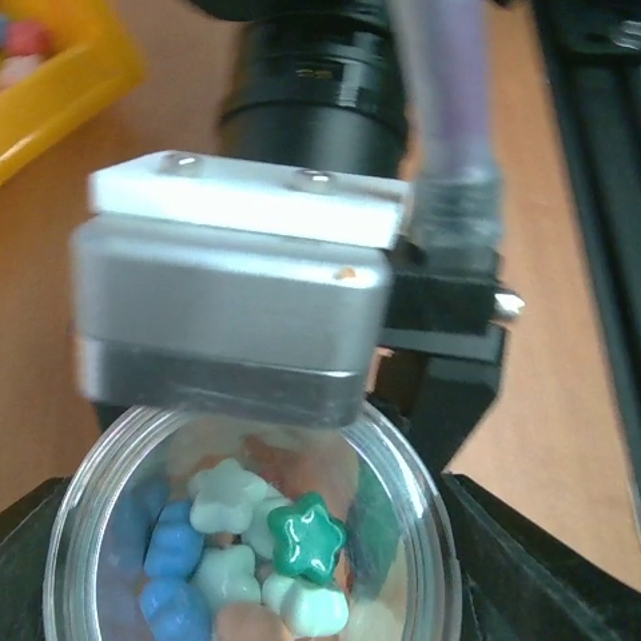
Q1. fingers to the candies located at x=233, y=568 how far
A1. 0.059 m

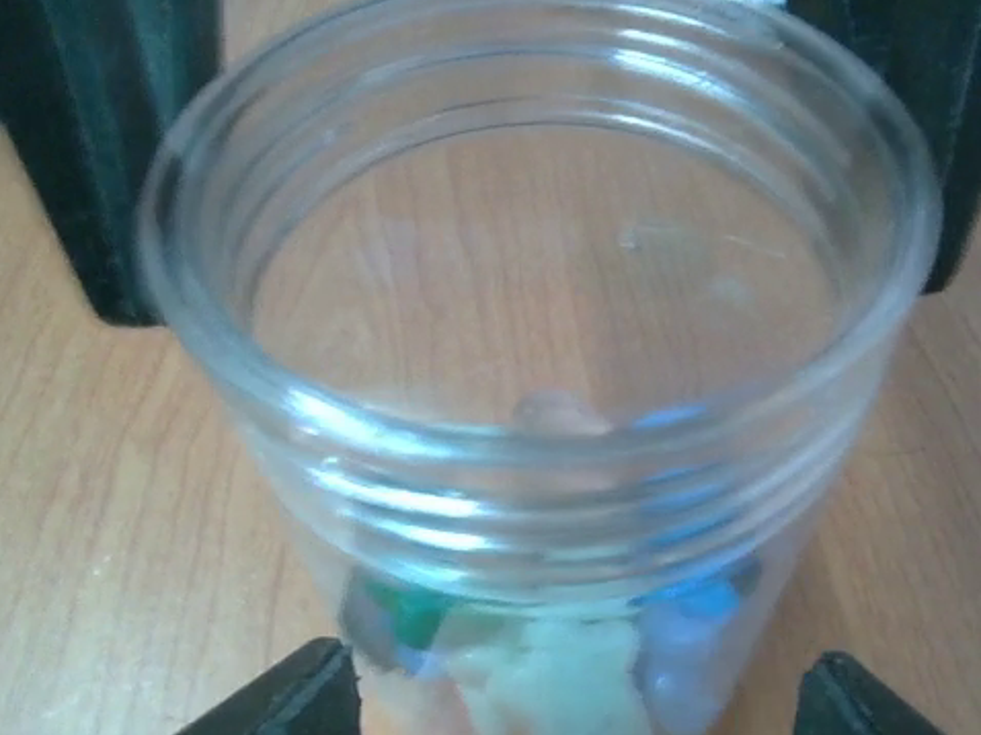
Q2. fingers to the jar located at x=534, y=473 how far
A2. 0.052 m

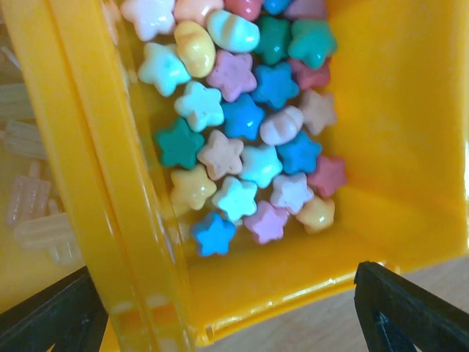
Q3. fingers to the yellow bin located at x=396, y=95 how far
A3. 0.102 m

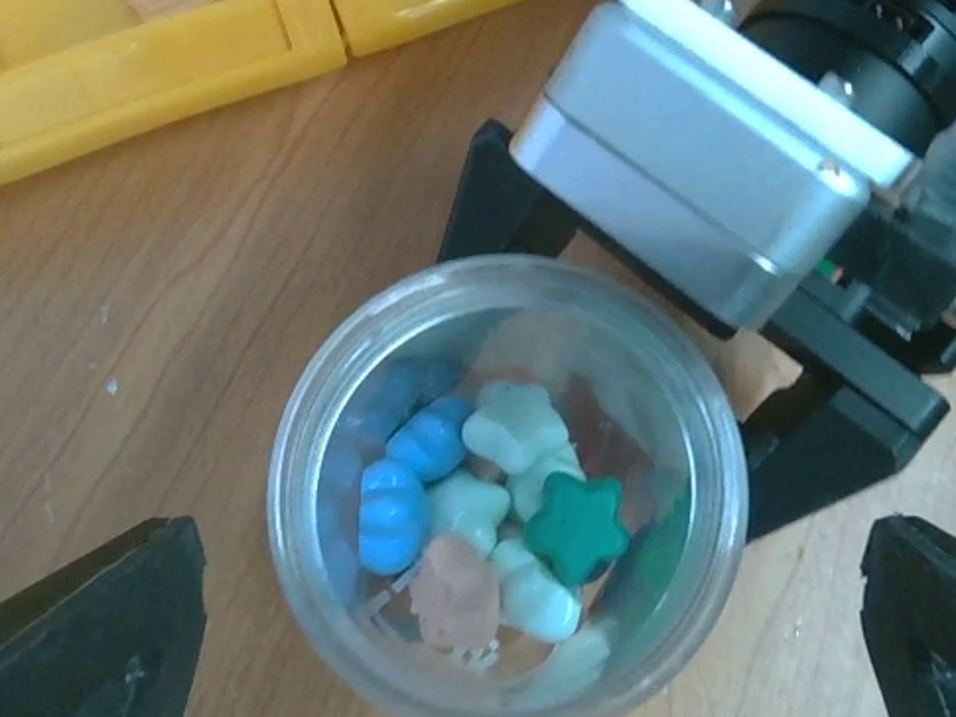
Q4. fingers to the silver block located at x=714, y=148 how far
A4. 0.056 m

